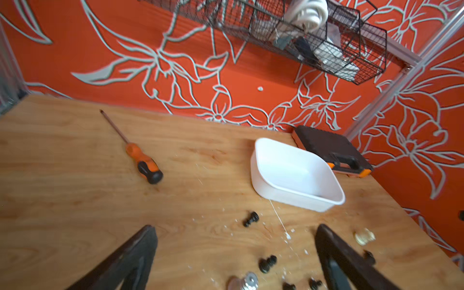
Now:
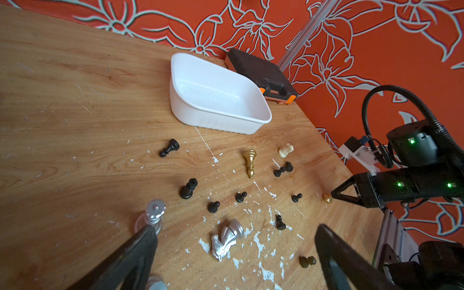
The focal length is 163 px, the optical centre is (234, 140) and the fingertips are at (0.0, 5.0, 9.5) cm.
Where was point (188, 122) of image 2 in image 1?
[265, 196]
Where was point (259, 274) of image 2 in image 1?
out of view
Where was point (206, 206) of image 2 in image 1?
[282, 286]
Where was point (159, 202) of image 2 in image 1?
[254, 276]
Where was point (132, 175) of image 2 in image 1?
[225, 240]
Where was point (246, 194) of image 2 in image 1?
[321, 283]
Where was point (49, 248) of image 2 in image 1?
out of view
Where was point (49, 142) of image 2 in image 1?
[181, 206]
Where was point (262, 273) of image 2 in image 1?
out of view
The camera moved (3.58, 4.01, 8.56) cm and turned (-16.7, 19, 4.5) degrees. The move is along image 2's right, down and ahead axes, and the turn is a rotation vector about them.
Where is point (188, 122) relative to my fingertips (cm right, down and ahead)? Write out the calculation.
Same point in image 1: (265, 196)
Lens distortion: small
Without the rotation = (265, 196) rotated by (16.7, -19, -4.5) degrees = (212, 145)
Shift in x = 212 − 188 = 24 px
Pixels from centre = 212 − 234 = -22 px
Depth = (focal length × move right − pixels from centre × move ahead) / shift = (163 × 3.58 − (-22) × 8.56) / 24 = (583.54 − (-188.32)) / 24 = 771.86 / 24 = 32.2 cm
Right of the camera ≈ -9.1 cm
Down from the camera ≈ -3.3 cm
From the fingertips = (right, down, depth) − fingertips = (-9.1, -3.3, 32.2) − (0.0, 5.0, 9.5) = (-9.1, -8.3, 22.7) cm
Between the fingers? no
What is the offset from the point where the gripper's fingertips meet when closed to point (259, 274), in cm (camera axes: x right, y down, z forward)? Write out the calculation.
Same point in image 1: out of view, so can't triangulate
Depth ≈ 24.3 cm
Right of the camera ≈ 3.7 cm
Down from the camera ≈ 18.8 cm
From the fingertips = (right, down, depth) − fingertips = (3.7, 18.8, 24.3) − (0.0, 5.0, 9.5) = (3.7, 13.8, 14.8) cm
Between the fingers? no
